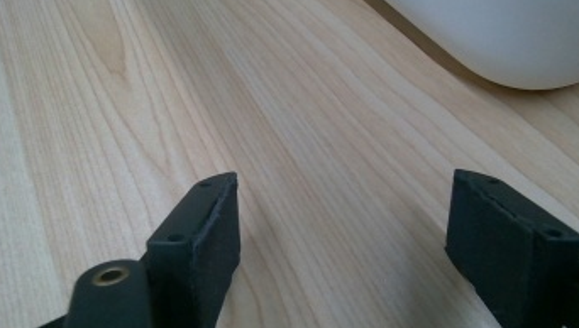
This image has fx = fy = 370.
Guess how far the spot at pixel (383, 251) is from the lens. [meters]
Somewhere near 0.103 m.
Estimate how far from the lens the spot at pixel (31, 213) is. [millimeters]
Roughly 118 mm from the viewpoint.
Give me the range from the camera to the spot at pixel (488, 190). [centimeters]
Maybe 7.3 cm.
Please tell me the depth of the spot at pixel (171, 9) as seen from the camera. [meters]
About 0.168 m.
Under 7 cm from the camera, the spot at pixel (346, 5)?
No
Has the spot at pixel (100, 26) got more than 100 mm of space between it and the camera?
Yes
